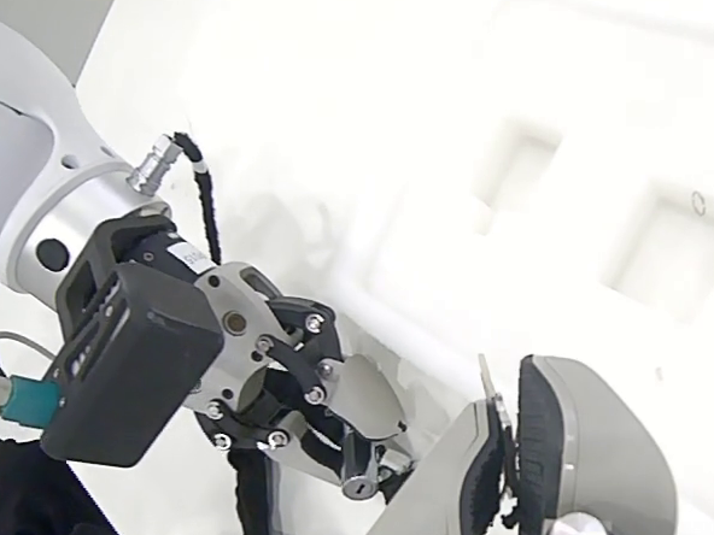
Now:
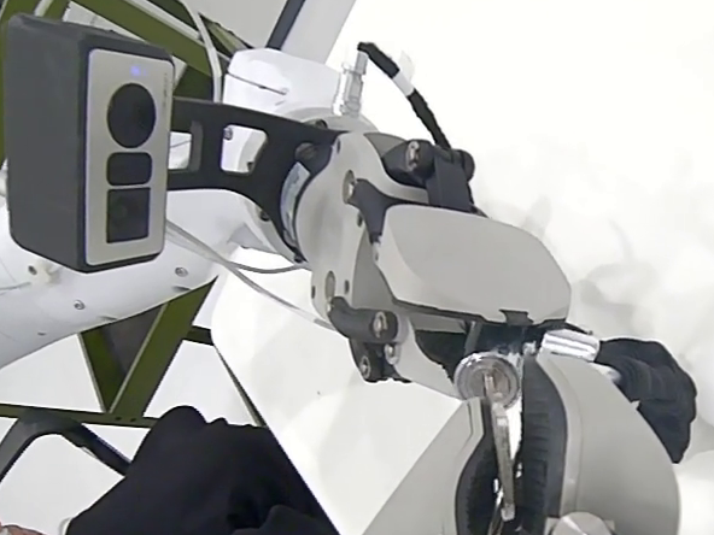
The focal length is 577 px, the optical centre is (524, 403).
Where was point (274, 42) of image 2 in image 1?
hidden
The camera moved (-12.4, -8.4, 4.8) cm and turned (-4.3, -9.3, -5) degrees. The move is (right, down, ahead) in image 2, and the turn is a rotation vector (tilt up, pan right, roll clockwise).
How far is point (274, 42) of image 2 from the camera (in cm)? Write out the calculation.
Match in image 1: hidden, so can't triangulate
Depth ~ 178.5 cm
